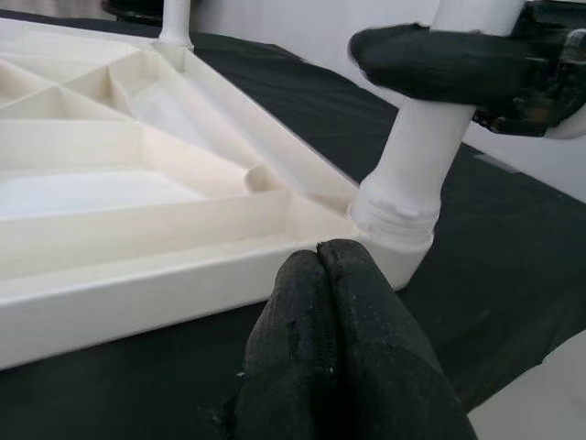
Input: Checking: how far is pixel (138, 291) from my camera right now (millimeters)? Leave out the unit.
Output: 161
Input: What distance separates pixel (396, 257) from the camera (millimeters)? Leave out the unit.
Output: 225
Input: Determine the additional camera distance of pixel (176, 185) over pixel (43, 334). [millimeters] Leave out the unit.
Output: 126
Input: am i right that pixel (469, 212) is further from camera than pixel (209, 335)
Return a boolean.
Output: True
Input: Can you tell how far pixel (214, 260) is from the camera (millimeters)? Leave out the unit.
Output: 177
Input: How far is pixel (396, 257) away from pixel (214, 260) (millimeters)? Leave out the unit.
Output: 112
Input: What is the direct line distance between pixel (469, 212) and pixel (176, 185) (millimeters)? Leave out the unit.
Output: 278
